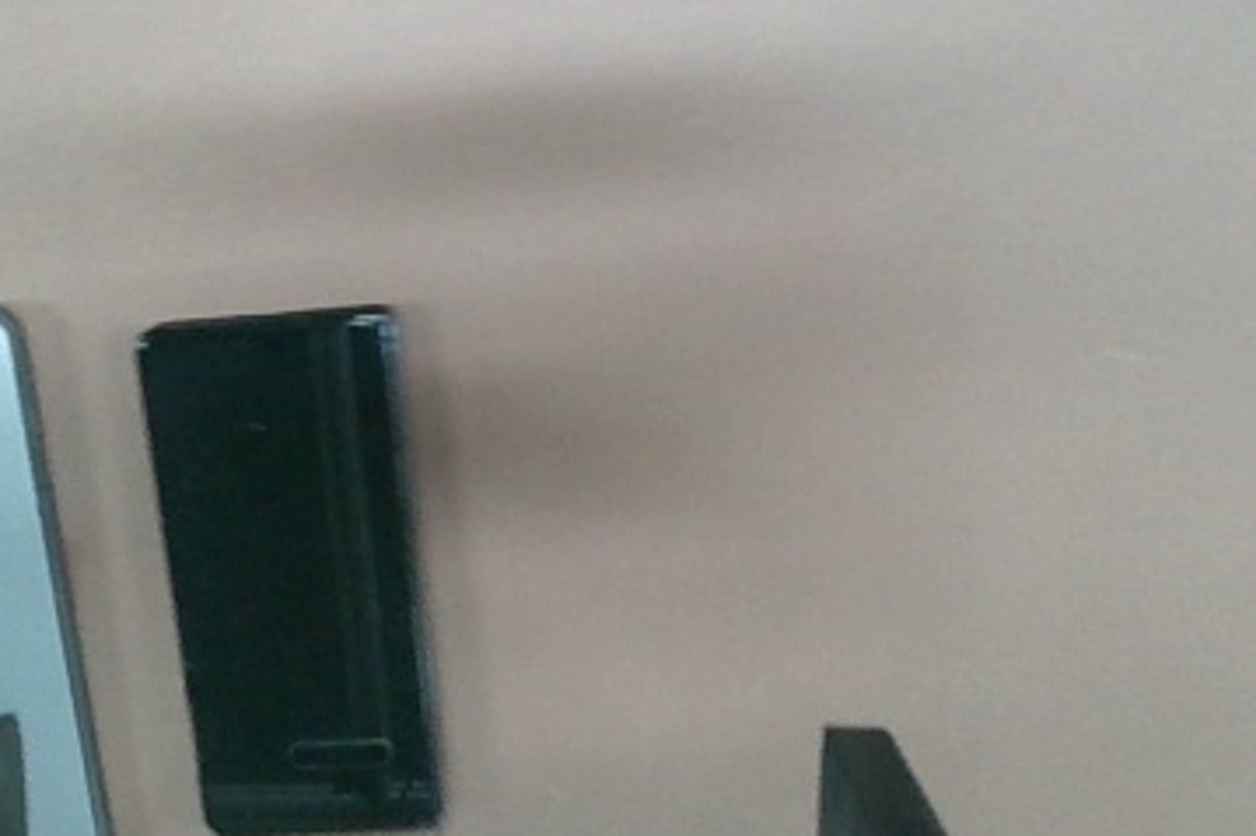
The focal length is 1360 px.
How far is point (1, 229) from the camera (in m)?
0.369
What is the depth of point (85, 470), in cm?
38.5
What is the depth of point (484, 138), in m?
0.362
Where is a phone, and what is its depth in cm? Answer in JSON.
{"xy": [292, 564], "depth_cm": 38.2}
